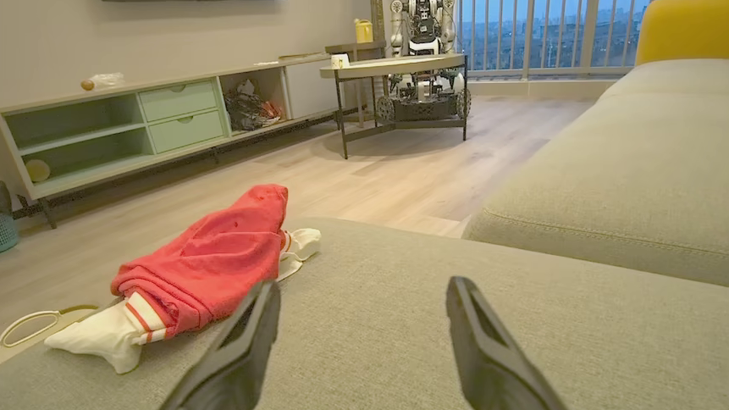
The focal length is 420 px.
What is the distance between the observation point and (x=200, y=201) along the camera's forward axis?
185.4cm

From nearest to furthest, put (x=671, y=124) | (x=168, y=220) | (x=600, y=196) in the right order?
(x=600, y=196)
(x=671, y=124)
(x=168, y=220)

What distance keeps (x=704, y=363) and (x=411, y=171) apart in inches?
65.54

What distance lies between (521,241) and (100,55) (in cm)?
214.9

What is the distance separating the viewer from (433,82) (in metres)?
2.915

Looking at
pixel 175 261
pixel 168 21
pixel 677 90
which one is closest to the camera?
pixel 175 261

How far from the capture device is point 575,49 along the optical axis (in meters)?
3.167

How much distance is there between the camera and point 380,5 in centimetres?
318.2

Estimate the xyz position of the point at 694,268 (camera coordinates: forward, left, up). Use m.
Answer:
(0.514, -0.407, -0.079)

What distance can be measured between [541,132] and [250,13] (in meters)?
1.847

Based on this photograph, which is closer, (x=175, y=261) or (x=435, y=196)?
(x=175, y=261)

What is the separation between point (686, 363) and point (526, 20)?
3.549m

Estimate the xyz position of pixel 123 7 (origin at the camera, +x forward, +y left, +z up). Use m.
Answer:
(2.014, 1.164, 0.956)

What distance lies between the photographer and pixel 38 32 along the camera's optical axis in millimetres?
1764

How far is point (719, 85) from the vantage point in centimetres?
129.9

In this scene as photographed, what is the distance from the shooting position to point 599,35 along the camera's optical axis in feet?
10.002

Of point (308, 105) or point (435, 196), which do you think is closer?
point (435, 196)

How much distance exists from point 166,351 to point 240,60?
253.7cm

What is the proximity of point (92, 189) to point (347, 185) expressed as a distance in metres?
1.375

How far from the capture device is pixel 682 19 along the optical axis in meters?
2.022

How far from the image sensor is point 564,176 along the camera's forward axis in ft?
2.295

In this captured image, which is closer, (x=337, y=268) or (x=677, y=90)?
(x=337, y=268)

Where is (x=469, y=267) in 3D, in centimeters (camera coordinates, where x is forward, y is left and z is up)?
(40.8, -10.2, -6.1)
